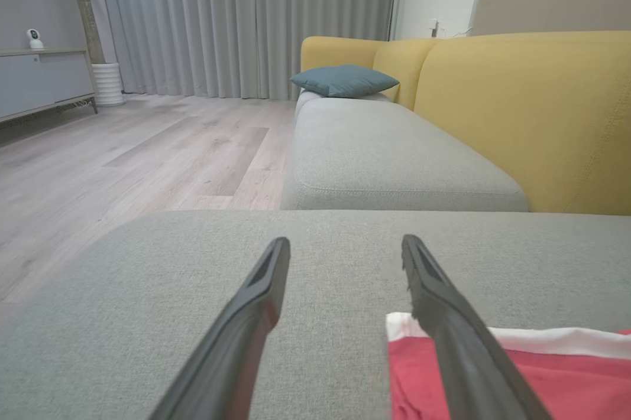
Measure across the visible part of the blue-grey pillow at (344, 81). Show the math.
Real size ≈ 63.3 cm
Edges: (291, 81), (397, 81)
Apparent size = 397 − 291 = 106 px
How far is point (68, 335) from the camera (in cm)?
22.7
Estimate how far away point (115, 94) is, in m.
2.619
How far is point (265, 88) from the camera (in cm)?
341.5
